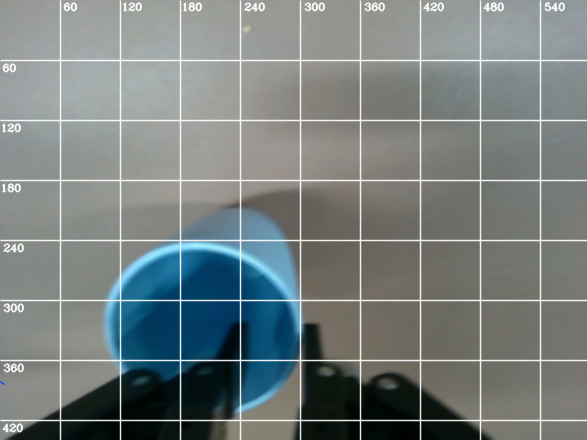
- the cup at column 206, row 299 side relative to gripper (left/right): Left.
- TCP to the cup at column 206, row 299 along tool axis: 4.5 cm.
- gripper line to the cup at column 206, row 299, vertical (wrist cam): 1.4 cm up.
